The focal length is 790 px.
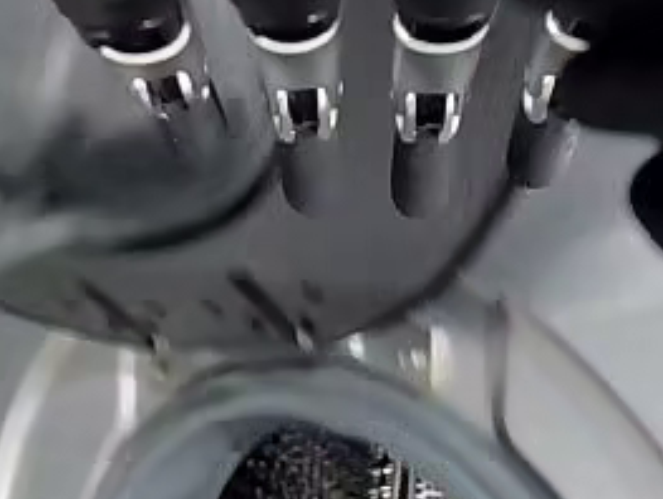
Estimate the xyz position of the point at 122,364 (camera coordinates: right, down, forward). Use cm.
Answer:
(-9.6, 5.4, 37.0)

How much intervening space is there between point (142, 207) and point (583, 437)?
17.1cm

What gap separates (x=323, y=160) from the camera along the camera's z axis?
0.576 feet

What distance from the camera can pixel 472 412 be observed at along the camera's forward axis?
10.57 inches

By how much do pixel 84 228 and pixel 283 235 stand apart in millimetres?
91

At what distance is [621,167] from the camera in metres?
0.235

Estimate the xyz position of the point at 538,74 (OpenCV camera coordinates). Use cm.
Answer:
(3.5, -2.9, 13.2)

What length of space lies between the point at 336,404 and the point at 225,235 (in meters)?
0.085

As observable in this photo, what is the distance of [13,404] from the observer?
15.55 inches

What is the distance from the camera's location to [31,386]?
0.390 meters

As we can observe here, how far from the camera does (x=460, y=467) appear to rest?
0.888 ft

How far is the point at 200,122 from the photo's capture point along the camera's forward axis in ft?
0.575

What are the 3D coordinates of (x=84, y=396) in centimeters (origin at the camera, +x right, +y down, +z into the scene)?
(-11.7, 7.1, 38.3)

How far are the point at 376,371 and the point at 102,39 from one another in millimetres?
192

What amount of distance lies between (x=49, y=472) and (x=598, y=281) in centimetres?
29.1

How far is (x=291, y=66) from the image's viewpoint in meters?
0.146

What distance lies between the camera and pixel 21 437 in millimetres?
395

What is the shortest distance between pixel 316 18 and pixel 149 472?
31.0 cm
